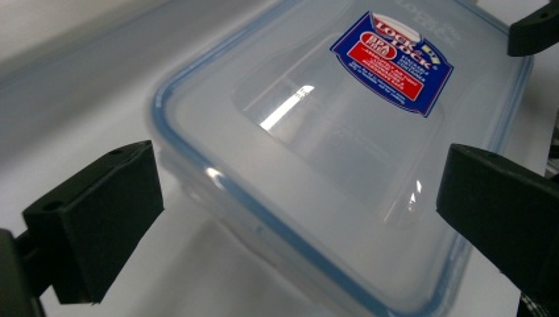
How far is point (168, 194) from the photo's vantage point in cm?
15.5

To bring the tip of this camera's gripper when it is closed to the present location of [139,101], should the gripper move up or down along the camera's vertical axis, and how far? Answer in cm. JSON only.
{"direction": "up", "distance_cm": 3.8}

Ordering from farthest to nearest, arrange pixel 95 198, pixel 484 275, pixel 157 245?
1. pixel 484 275
2. pixel 157 245
3. pixel 95 198

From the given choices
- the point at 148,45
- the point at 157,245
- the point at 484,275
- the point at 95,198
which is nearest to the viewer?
the point at 95,198

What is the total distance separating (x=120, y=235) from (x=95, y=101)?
0.135m

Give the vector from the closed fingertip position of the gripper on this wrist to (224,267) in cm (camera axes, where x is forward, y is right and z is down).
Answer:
(3.3, -3.8, 5.3)

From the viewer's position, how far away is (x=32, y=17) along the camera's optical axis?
0.556ft

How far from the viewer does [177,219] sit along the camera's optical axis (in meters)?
0.150

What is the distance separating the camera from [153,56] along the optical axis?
0.195 metres

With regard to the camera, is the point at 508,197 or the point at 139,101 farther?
the point at 139,101

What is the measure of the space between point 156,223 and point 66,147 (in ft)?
0.218

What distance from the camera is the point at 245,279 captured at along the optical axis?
144mm

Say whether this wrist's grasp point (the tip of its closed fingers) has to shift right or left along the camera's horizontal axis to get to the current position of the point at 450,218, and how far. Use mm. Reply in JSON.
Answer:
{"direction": "right", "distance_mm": 41}

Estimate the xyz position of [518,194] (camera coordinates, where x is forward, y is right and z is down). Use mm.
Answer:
(67, 57, 9)

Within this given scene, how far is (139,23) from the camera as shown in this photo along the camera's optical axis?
0.204 metres

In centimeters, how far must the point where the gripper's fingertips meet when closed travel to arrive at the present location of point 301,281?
6.8

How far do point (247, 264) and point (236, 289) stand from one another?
13 mm

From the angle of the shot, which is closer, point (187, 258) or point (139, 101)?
point (187, 258)

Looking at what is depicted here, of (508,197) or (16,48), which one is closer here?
(508,197)

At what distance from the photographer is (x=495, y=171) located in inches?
2.86

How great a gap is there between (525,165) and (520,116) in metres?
0.054

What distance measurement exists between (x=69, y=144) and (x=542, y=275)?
200mm

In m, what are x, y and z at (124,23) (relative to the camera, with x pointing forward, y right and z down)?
(0.195, -0.107, -0.093)

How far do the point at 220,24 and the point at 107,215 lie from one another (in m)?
0.197

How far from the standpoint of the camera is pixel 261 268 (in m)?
0.148

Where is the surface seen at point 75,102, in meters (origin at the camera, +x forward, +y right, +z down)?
(0.168, -0.120, -0.033)

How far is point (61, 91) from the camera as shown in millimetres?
169
